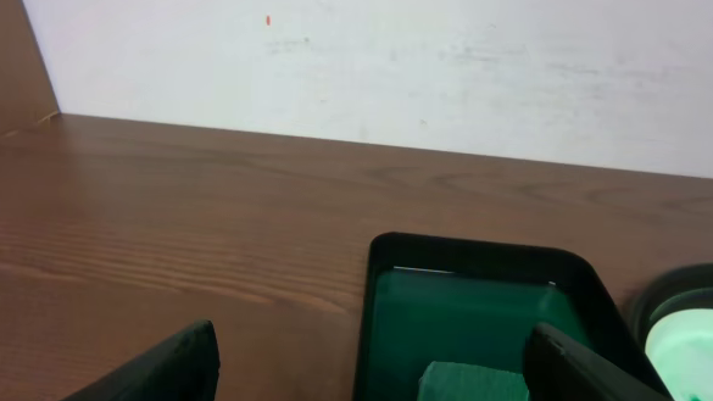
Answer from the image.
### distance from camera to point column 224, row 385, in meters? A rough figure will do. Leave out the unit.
0.26

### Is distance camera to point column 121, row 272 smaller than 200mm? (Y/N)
N

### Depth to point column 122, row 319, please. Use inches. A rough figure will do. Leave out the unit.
12

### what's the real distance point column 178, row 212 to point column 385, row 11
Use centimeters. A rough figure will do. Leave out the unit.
35

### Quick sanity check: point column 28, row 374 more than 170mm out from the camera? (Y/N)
Y

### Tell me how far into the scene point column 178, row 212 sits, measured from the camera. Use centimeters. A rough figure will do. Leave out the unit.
43

